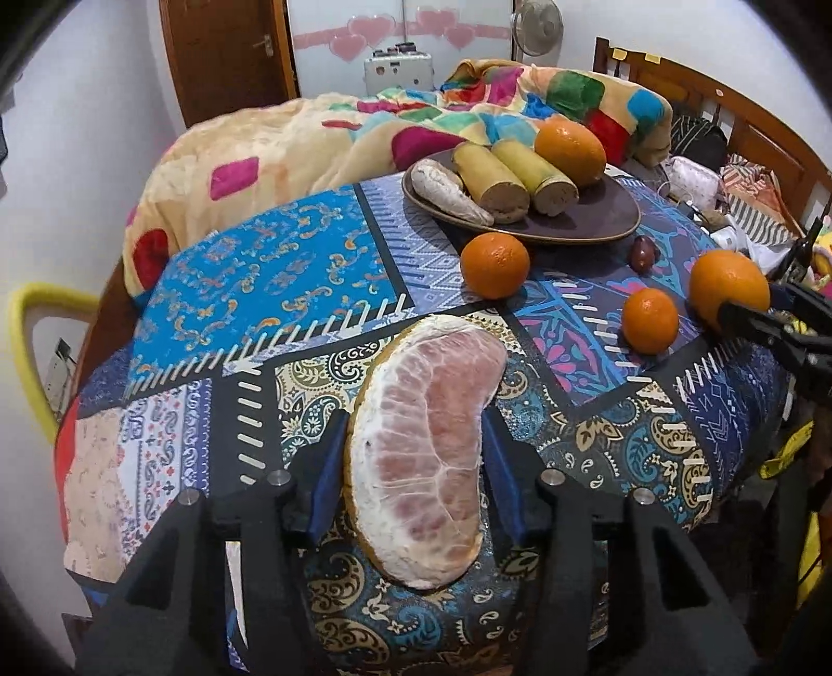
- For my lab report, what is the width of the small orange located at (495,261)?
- Just about 3.6cm.
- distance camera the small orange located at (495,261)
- About 15.2cm.
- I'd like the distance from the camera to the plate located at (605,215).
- The depth is 21.2cm.
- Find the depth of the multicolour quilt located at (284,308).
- 17.8cm.
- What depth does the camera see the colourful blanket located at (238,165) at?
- About 42.5cm.
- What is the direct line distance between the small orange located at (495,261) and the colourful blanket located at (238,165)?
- Roughly 50.5cm in a straight line.
